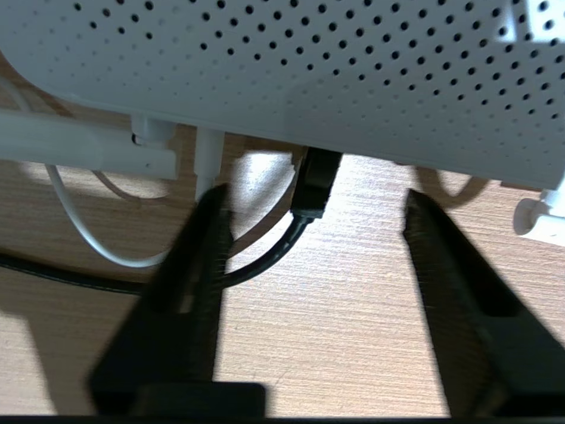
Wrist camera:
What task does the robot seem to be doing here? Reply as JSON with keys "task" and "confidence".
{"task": "handling or plugging in a cable at the edge of a perforated device", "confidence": "medium"}

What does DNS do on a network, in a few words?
Translates domain names into IP addresses.

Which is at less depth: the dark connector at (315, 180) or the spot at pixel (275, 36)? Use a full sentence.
Of the dark connector at (315, 180) and the spot at pixel (275, 36), the shallower in depth is the spot at pixel (275, 36).

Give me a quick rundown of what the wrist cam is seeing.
A light grey perforated panel fills the top of the frame, above a wood-grain surface. A black cable ends in a plug at the panel's lower edge, with a thin white cable and some white plastic parts nearby. Two blurry dark gripper fingers reach in from the bottom.

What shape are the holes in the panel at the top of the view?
They're small and round.

